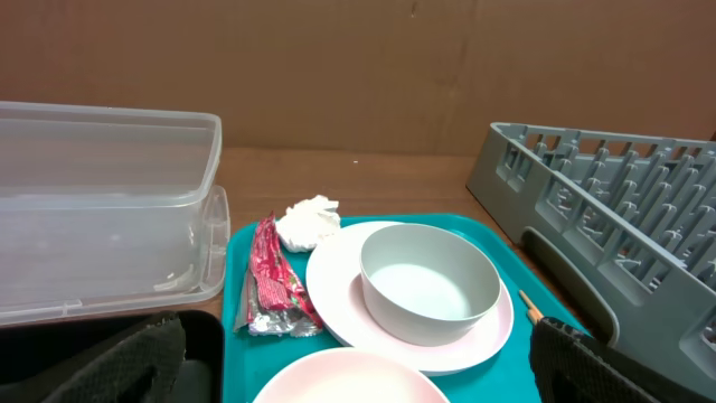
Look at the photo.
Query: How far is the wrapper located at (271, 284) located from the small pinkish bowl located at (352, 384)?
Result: ~4.2 in
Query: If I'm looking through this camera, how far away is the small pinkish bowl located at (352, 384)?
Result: ~8.9 in
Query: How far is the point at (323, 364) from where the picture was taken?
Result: ~8.8 in
